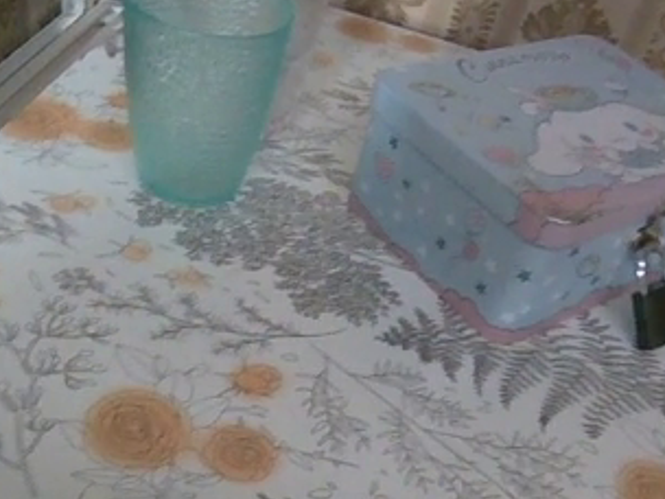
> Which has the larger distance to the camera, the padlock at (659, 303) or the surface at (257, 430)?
the padlock at (659, 303)
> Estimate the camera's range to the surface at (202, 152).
~0.408 m
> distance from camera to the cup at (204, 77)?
~0.378 m
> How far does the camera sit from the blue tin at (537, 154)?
~0.394 m
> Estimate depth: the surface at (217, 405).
~0.336 m
